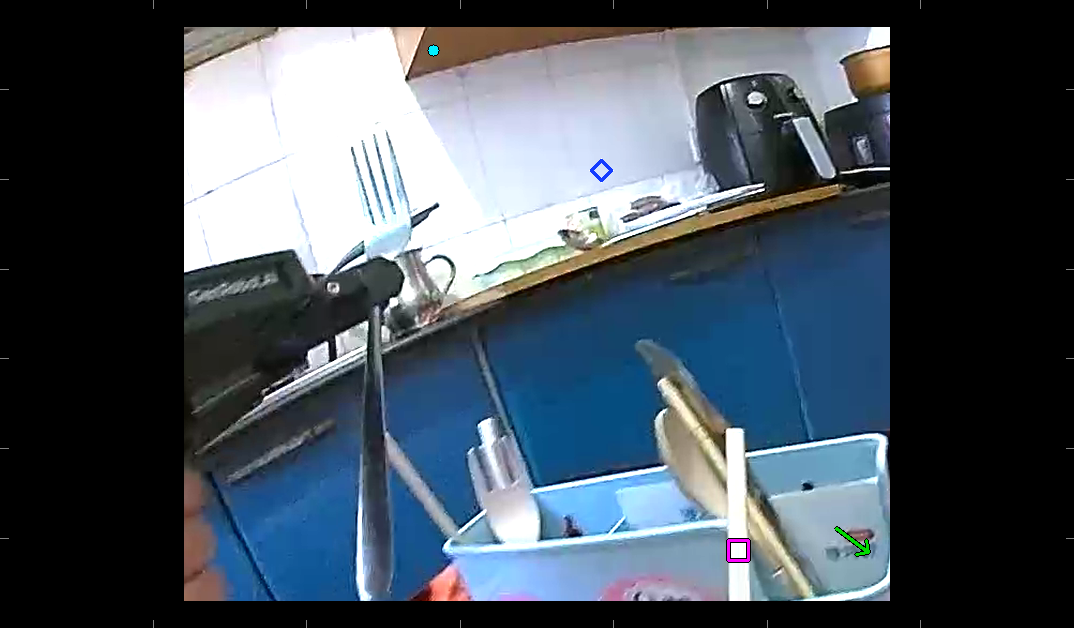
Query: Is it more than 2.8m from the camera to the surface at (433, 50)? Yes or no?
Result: no
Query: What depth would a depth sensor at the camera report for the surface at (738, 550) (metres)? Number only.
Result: 0.13
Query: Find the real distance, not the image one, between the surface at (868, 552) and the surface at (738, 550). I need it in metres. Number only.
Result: 0.14
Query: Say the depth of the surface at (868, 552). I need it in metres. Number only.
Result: 0.23
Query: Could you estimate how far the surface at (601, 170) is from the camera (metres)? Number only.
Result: 1.47
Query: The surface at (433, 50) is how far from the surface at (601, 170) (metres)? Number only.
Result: 0.48
